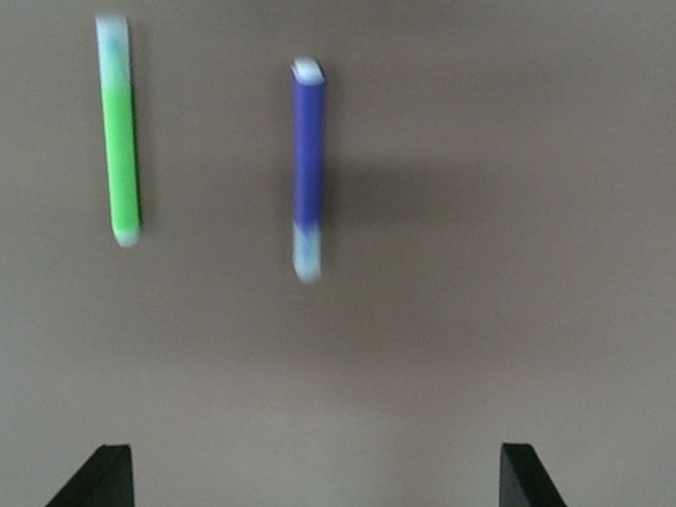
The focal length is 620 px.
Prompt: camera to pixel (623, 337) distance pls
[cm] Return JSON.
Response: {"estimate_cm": 40.9}

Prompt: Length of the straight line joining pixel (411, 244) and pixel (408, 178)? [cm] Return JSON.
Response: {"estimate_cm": 4.5}

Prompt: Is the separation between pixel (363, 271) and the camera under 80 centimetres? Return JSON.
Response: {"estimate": true}

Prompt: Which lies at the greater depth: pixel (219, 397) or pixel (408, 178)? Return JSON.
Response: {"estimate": "pixel (219, 397)"}

